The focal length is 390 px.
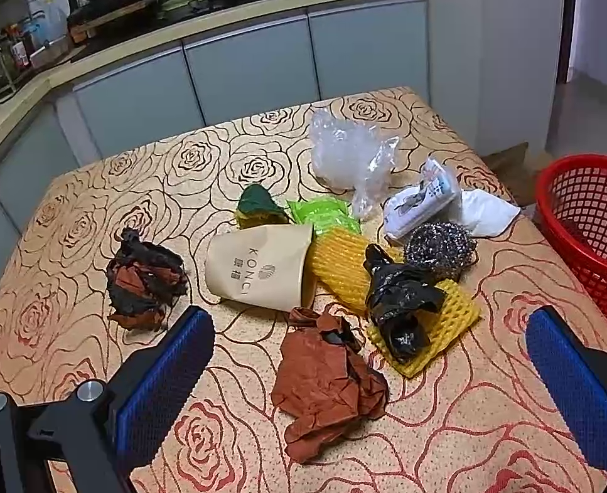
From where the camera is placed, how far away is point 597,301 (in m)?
0.316

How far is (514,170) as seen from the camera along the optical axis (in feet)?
3.457

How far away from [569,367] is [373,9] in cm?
114.5

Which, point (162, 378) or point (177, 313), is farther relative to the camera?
point (177, 313)

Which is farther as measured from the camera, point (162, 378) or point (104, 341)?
point (104, 341)

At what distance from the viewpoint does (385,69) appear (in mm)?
1100

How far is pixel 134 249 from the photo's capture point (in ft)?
0.986

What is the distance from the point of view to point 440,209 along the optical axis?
12.02 inches

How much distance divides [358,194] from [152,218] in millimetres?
249

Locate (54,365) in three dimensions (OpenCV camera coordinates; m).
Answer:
(-0.250, 0.122, 0.312)

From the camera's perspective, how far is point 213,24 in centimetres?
91.1

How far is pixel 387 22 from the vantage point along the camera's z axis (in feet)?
3.260

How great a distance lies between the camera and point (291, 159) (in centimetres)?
47.4

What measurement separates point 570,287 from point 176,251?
0.376m

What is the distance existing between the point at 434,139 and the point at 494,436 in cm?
36.1

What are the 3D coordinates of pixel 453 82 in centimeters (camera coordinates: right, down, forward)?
(44.5, -49.5, 103.2)
